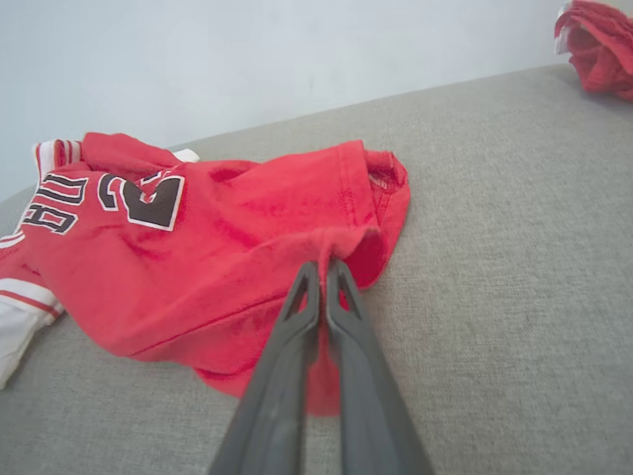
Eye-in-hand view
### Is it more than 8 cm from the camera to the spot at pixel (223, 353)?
yes

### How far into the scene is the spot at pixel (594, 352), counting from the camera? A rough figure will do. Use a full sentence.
The range from the camera to the spot at pixel (594, 352) is 0.12 m.

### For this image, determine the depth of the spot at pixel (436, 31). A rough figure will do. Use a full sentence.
The distance between the lens and the spot at pixel (436, 31) is 0.49 m.

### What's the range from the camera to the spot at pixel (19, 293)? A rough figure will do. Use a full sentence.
The distance between the lens and the spot at pixel (19, 293) is 0.22 m.

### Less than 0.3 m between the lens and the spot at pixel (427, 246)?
yes

